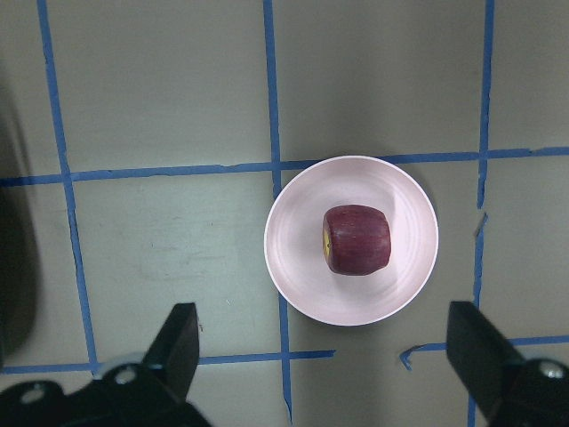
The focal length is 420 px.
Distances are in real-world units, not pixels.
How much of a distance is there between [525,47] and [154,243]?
47.4 cm

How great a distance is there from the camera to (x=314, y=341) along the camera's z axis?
518 mm

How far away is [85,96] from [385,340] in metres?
0.452

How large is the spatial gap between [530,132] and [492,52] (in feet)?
0.331

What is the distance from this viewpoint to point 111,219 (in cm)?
48.2

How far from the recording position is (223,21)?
0.444 metres

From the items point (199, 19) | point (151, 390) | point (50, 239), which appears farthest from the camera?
point (50, 239)

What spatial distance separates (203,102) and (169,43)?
7.1 centimetres

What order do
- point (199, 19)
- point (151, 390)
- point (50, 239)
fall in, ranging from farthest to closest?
point (50, 239)
point (199, 19)
point (151, 390)

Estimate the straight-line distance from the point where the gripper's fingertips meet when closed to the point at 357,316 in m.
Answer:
0.350

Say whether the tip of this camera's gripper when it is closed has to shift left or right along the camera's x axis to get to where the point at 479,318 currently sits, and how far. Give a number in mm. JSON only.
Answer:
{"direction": "right", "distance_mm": 47}

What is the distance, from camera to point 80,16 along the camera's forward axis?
0.439 meters

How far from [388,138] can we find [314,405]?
1.141 feet

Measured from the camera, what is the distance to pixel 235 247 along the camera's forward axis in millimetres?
492

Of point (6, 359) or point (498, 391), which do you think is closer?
point (498, 391)

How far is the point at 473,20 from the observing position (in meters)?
0.451

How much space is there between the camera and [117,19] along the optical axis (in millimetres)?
441

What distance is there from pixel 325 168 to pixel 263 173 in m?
0.073

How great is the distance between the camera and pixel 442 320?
1.697 feet

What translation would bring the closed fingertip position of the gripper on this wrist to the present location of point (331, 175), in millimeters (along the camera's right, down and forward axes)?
(33, -79, 307)

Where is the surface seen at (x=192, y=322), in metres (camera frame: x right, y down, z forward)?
(-0.033, 0.037, 0.138)

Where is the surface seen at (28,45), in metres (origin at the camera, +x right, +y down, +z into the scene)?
(-0.282, -0.178, 0.443)

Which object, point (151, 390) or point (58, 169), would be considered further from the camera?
point (58, 169)

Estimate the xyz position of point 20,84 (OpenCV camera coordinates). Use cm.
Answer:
(-29.5, -13.8, 45.0)

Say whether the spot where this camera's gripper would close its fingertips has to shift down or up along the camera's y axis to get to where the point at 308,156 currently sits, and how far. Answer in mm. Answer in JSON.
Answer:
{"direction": "up", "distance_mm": 102}

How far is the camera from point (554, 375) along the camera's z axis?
9.6cm

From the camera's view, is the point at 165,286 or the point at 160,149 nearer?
the point at 160,149
